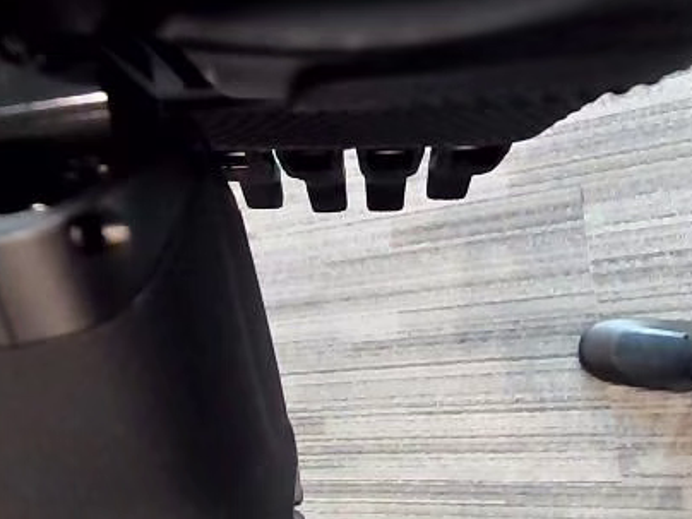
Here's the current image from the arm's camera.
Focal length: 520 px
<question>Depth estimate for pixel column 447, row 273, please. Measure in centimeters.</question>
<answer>58.0 cm.</answer>
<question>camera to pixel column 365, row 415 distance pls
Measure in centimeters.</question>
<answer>58.5 cm.</answer>
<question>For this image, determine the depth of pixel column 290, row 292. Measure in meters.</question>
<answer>0.638 m.</answer>
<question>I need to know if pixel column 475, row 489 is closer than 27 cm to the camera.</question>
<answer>No.</answer>
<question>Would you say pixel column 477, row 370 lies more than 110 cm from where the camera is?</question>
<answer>No.</answer>
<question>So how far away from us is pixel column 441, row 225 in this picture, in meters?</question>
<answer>0.590 m.</answer>
